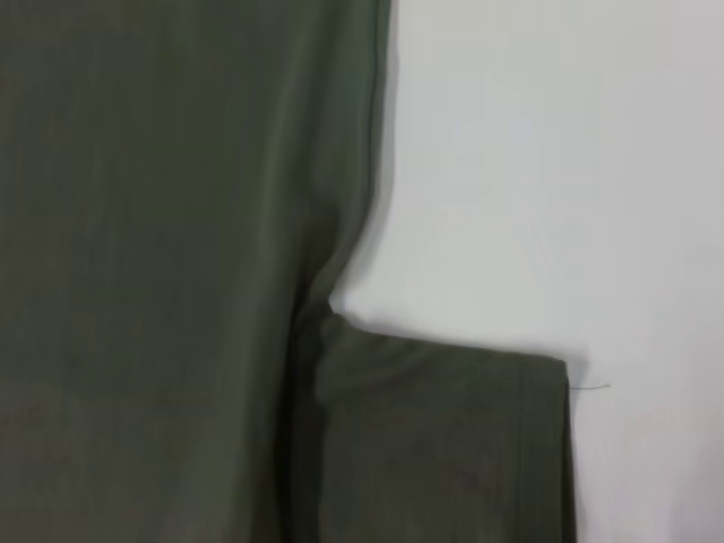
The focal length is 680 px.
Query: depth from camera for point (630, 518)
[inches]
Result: 8.2 in
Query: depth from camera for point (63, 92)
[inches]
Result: 12.9 in
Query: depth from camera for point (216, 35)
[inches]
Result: 12.3 in
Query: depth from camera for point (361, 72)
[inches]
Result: 11.3 in
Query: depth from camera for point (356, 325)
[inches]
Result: 9.9 in
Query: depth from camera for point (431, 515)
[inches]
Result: 8.7 in
